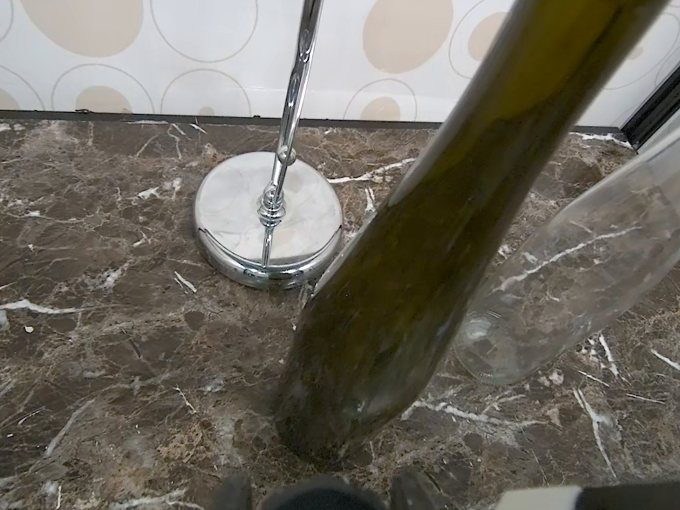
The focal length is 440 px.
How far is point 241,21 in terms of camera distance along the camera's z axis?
17.51 inches

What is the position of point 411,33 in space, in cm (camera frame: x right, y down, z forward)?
(8.1, -23.9, 50.6)

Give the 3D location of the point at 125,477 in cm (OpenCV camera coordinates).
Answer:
(-14.5, 14.0, 28.6)

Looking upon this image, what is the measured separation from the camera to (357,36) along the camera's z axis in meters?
0.491

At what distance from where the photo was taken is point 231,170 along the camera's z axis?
421mm

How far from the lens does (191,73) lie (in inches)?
18.62

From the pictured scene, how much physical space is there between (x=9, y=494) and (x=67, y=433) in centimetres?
4.3

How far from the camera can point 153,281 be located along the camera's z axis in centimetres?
36.4

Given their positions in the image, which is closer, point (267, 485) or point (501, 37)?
point (501, 37)

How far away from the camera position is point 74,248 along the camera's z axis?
361 millimetres

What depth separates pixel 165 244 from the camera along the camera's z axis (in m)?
0.385

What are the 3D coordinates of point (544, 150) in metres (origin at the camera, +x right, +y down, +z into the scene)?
(0.053, -0.026, 0.117)

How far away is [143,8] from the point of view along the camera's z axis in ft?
1.343

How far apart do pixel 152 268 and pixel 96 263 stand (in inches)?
1.81

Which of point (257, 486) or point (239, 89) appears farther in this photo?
point (239, 89)

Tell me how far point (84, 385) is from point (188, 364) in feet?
0.242

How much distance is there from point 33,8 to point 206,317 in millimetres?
313

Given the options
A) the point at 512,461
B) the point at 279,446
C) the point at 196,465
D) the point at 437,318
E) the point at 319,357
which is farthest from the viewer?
the point at 512,461

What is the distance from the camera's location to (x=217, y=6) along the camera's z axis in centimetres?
42.6

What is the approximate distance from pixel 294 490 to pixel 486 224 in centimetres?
9.4

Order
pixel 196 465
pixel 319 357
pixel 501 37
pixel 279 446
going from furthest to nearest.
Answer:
pixel 279 446
pixel 196 465
pixel 319 357
pixel 501 37

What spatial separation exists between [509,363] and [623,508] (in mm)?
335

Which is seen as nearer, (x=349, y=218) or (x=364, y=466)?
(x=364, y=466)
